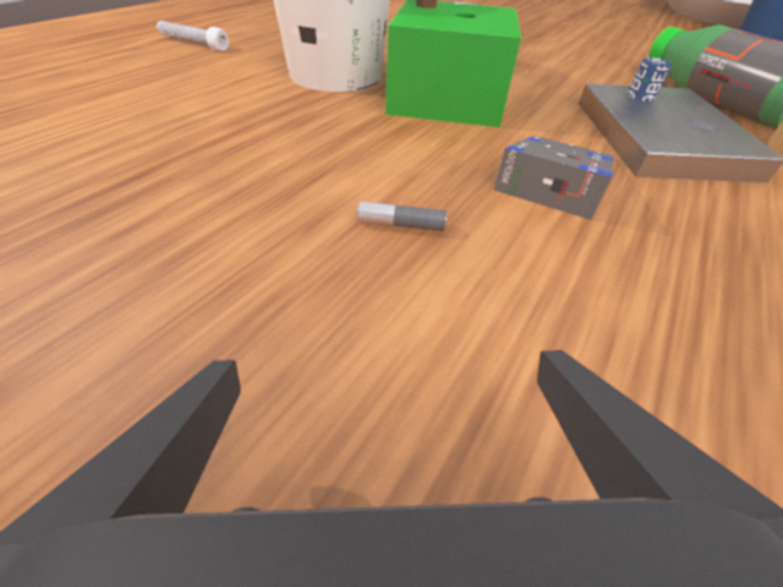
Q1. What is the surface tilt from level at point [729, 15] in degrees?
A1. approximately 38°

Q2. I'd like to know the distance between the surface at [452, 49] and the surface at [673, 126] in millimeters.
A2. approximately 157 millimeters

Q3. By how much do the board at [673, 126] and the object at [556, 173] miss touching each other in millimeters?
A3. approximately 3 millimeters

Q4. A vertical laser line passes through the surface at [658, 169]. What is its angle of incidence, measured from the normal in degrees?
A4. approximately 90°

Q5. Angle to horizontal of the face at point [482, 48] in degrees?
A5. approximately 90°

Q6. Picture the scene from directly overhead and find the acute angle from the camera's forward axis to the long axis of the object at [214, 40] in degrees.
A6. approximately 66°

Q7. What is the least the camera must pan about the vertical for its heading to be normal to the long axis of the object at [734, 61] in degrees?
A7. approximately 67°

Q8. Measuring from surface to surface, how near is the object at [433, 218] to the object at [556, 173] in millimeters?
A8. approximately 47 millimeters

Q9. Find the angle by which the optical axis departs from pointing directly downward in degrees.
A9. approximately 44°

